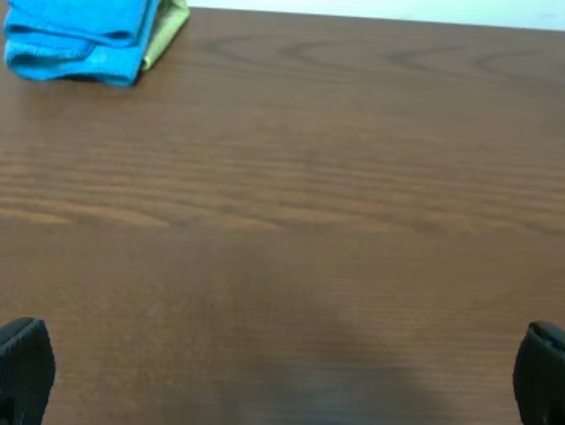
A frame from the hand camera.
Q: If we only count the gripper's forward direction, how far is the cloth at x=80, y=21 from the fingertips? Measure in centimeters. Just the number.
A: 37.5
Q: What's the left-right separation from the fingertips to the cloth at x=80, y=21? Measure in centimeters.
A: left by 17.2
